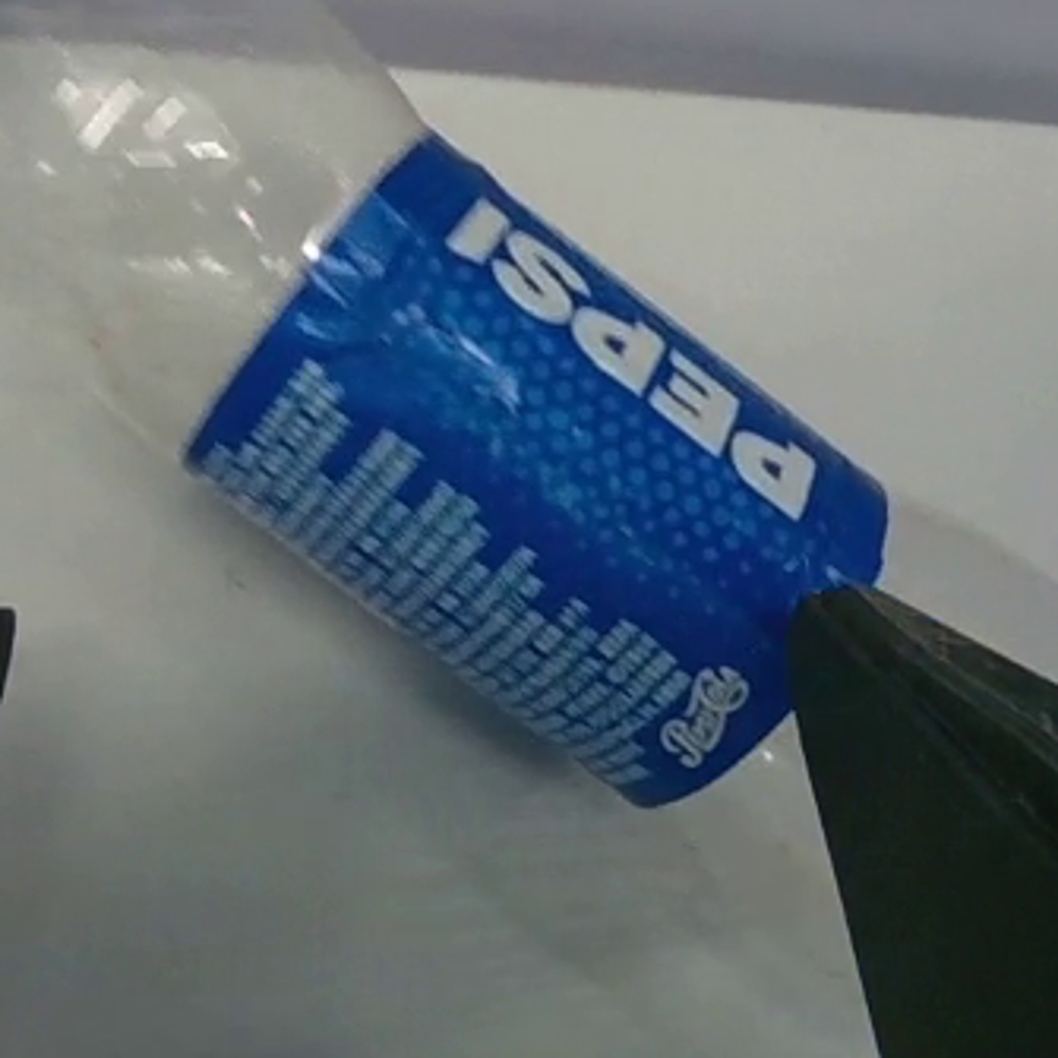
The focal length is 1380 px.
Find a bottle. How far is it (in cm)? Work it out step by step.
Location: (358, 342)
Opposite edges: (268, 525), (519, 204)
Span in the image = sqrt((519 - 268)^2 + (525 - 204)^2) = 407 px
Physical span ≈ 4.9 cm
Depth = focal length * physical span / span in the image = 1380 * 4.9 / 407 = 16.6 cm
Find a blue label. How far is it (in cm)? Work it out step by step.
Location: (481, 431)
Opposite edges: (429, 646), (674, 325)
Span in the image = sqrt((674 - 429)^2 + (646 - 325)^2) = 404 px
Physical span ≈ 4.9 cm
Depth = focal length * physical span / span in the image = 1380 * 4.9 / 404 = 16.7 cm
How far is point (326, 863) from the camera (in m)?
0.189
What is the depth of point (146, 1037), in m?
0.174
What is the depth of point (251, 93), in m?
0.174
